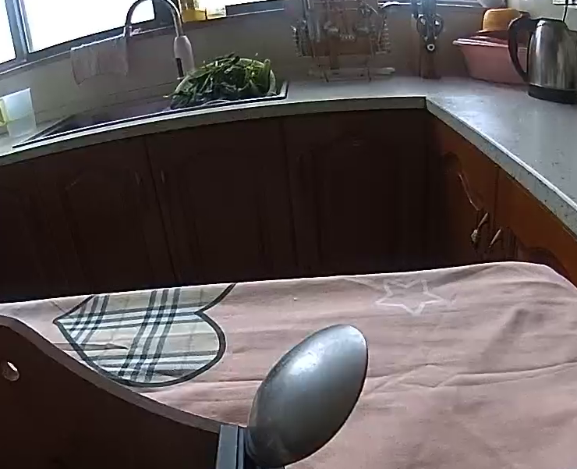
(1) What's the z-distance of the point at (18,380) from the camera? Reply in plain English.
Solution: The camera sees the point at (18,380) at a depth of 116 mm.
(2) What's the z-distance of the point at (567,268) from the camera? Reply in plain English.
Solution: The camera sees the point at (567,268) at a depth of 512 mm.
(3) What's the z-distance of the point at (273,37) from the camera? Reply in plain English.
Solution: The camera sees the point at (273,37) at a depth of 1574 mm.
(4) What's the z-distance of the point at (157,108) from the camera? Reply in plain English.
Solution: The camera sees the point at (157,108) at a depth of 1401 mm.
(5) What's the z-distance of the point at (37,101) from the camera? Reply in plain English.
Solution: The camera sees the point at (37,101) at a depth of 1664 mm.
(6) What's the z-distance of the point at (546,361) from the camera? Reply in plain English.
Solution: The camera sees the point at (546,361) at a depth of 325 mm.
